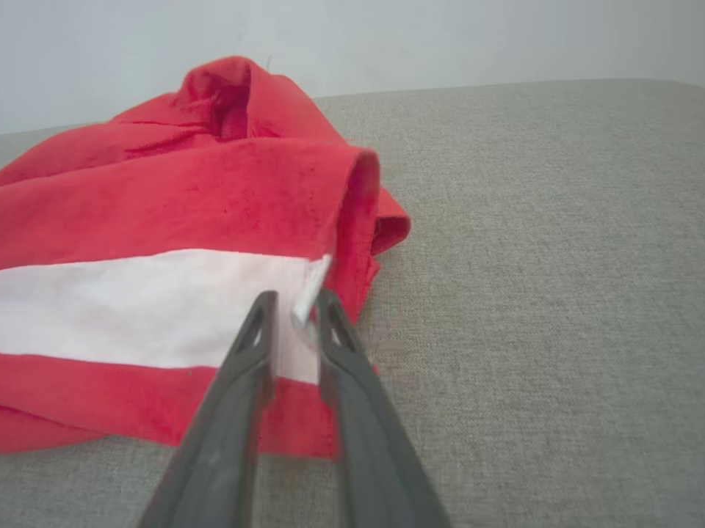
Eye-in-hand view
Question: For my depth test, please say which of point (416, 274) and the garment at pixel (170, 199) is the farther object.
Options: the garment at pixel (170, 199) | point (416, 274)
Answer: point (416, 274)

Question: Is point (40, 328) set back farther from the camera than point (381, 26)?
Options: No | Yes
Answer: No

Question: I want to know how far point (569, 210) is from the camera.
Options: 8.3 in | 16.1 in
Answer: 8.3 in

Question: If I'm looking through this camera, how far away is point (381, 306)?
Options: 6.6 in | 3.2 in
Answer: 6.6 in

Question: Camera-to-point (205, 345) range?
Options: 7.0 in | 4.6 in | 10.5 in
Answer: 4.6 in

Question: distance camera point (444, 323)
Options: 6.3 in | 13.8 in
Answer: 6.3 in

